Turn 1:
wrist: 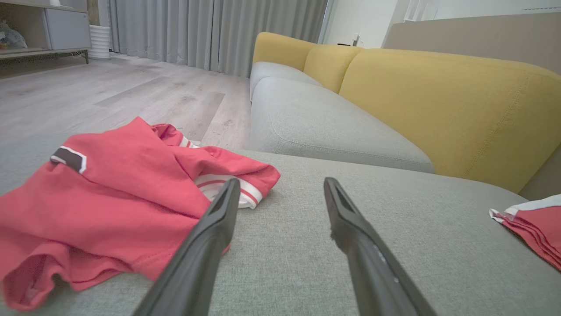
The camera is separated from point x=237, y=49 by 3.15 m.
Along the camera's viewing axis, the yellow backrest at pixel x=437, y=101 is 0.75 m out.
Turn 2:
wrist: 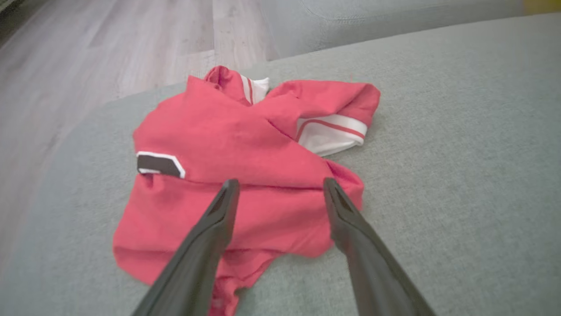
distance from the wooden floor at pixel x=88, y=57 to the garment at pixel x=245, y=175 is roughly 1.58 m
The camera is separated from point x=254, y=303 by 0.15 m.
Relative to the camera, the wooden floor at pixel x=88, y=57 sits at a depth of 1.14 m.
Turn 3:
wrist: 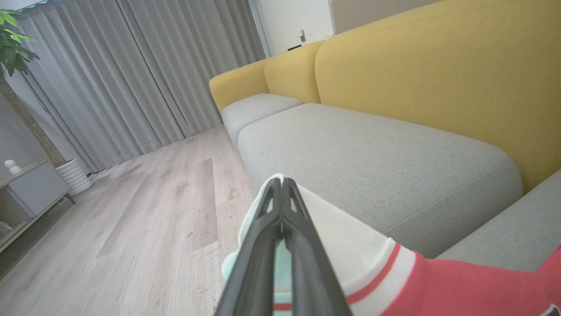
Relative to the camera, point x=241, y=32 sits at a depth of 2.93 m.
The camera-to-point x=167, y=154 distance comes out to 2.62 m.
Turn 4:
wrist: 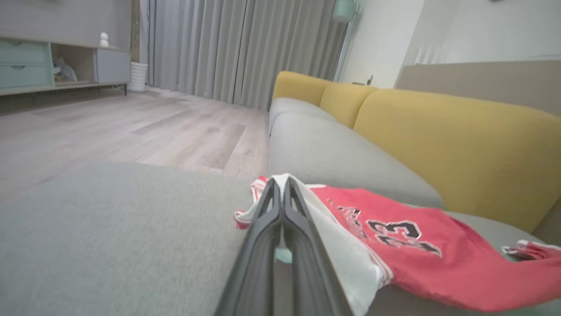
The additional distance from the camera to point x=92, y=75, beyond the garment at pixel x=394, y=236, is 1.62 m.
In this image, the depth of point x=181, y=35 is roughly 3.12 m.
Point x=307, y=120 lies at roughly 1.33 m from the camera.
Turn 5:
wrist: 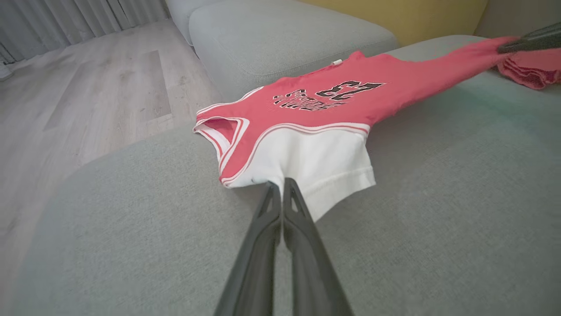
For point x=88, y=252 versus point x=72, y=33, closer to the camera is point x=88, y=252.
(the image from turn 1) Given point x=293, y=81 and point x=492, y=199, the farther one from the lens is point x=293, y=81.
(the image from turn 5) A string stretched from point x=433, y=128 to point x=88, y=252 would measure 0.46 m.
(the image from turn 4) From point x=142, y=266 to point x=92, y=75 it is 2.57 m.
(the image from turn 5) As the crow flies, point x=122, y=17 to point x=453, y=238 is 3.71 m.
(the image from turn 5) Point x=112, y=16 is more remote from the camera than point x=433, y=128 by 2.19 m.
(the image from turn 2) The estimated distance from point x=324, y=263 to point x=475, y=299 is 0.10 m.
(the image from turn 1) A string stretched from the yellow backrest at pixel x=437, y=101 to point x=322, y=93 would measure 0.58 m.
